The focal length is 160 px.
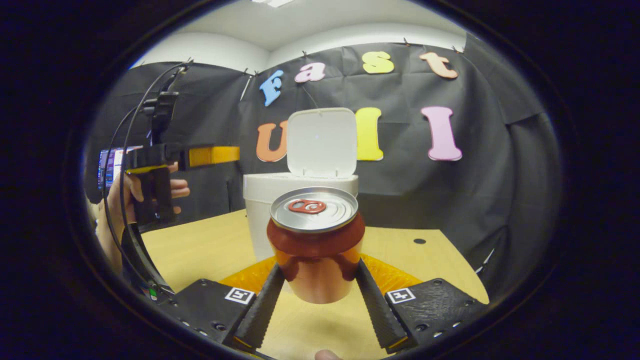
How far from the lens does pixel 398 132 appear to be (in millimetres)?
640

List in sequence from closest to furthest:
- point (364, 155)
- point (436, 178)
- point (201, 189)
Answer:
point (436, 178) < point (364, 155) < point (201, 189)

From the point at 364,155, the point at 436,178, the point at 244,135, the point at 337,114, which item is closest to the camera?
the point at 337,114

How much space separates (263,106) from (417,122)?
3.384 ft

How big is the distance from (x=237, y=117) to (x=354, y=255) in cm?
139.0

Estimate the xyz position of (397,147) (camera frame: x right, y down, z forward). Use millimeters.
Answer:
(342, -197, 648)

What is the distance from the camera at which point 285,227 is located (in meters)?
0.082

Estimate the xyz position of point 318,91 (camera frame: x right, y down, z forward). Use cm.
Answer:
(-2.1, -65.0, 81.1)

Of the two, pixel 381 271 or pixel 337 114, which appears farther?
pixel 337 114

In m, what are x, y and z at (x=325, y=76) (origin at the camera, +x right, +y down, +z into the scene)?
(0.020, -0.793, 0.786)

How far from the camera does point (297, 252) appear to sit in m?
0.080

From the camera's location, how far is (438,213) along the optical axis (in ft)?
1.919

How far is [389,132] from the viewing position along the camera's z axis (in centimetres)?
66.0

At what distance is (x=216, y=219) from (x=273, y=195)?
0.724 metres

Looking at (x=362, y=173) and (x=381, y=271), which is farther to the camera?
(x=362, y=173)

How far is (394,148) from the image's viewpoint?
654 millimetres

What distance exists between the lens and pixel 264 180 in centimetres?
24.2

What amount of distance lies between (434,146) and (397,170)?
0.222 m

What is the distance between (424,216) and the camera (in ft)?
2.028

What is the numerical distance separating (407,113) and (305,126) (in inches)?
21.43

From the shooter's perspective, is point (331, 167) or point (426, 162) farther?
point (426, 162)

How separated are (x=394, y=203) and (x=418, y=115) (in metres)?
0.492

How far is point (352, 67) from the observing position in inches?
27.72
